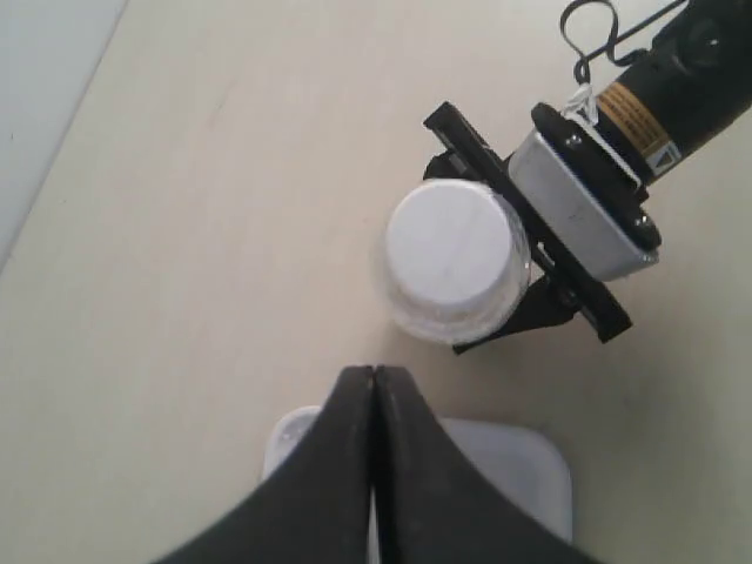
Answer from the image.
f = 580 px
What move in the plane at right angles to the fingers makes the tool tip face the cap at column 452, row 253 head-on, in cm? 2.4cm right, then 0.7cm up.
Is the cap at column 452, row 253 beyond where the jaws end up after a 10cm advance along their pointing direction? Return a boolean. False
